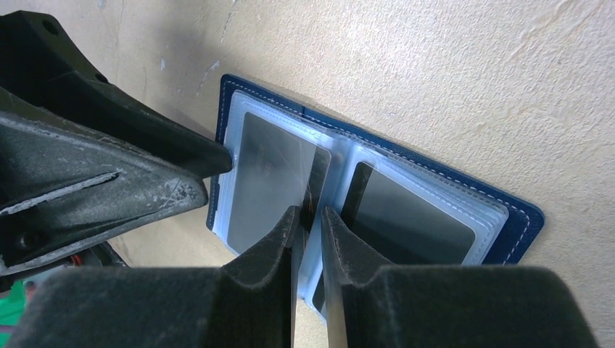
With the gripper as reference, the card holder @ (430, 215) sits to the right.
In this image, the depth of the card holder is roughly 11.9 centimetres.
